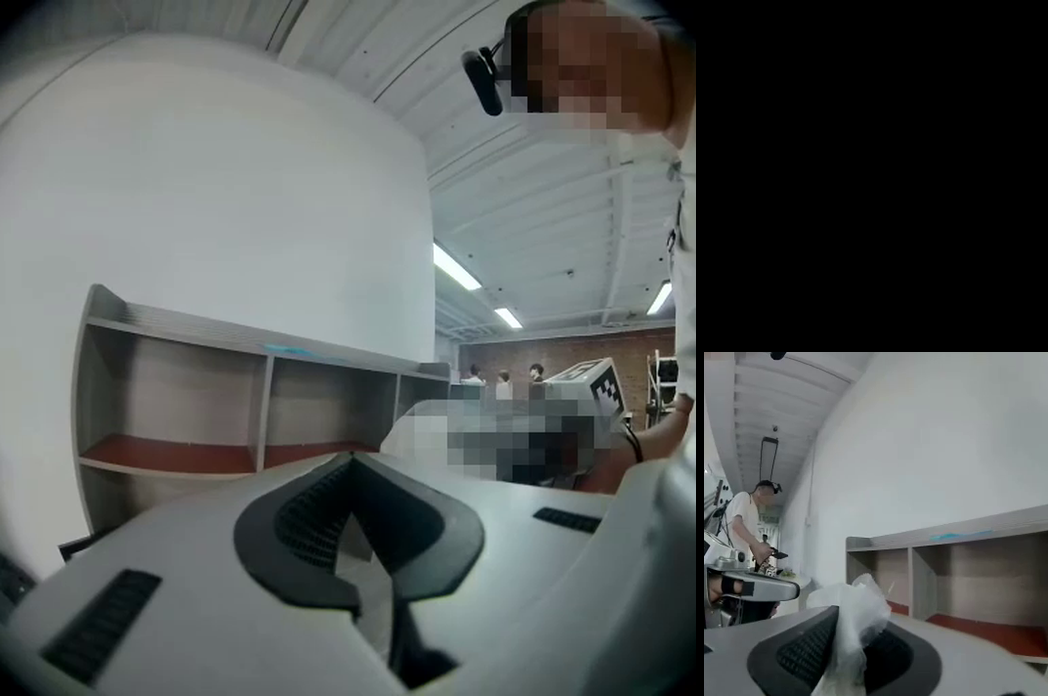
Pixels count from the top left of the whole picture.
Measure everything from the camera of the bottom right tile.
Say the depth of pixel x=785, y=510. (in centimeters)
325.6
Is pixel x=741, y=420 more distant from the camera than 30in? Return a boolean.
True
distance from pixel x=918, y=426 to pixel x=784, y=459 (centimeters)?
244.1
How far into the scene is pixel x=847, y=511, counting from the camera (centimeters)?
88.8
